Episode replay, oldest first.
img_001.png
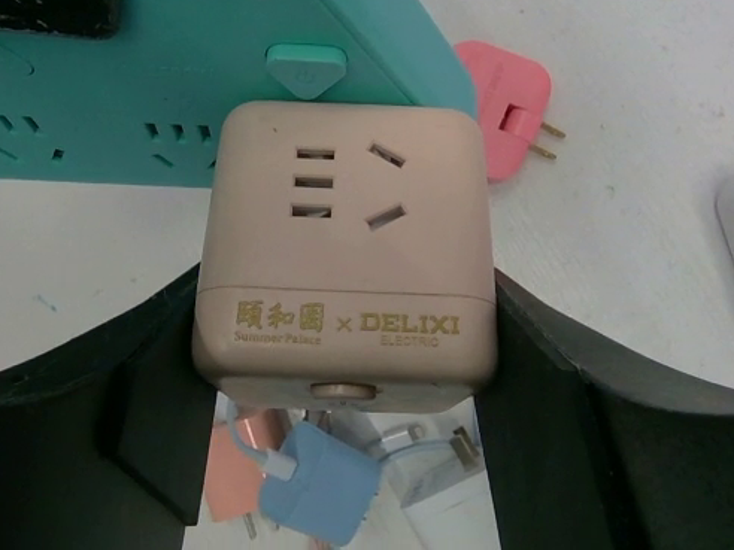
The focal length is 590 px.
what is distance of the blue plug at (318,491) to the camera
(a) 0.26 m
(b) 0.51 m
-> (a)
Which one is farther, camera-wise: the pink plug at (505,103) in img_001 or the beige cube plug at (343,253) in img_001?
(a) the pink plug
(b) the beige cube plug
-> (a)
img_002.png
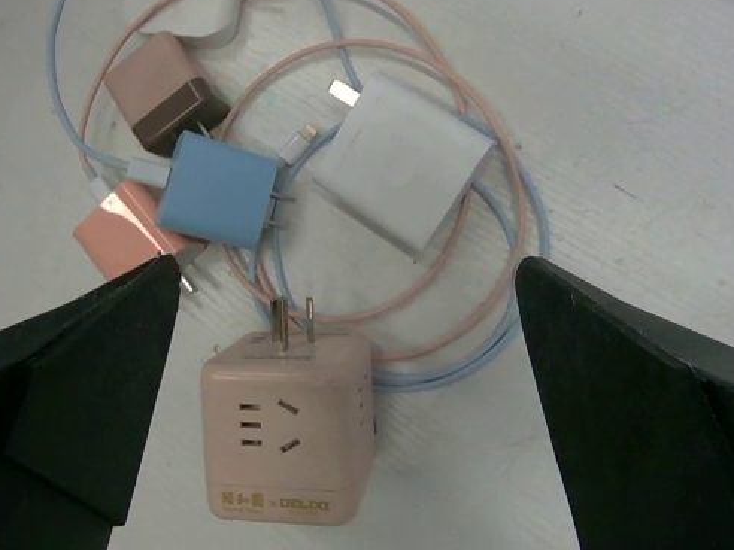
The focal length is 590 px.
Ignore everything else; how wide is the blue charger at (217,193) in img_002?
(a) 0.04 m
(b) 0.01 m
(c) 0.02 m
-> (a)
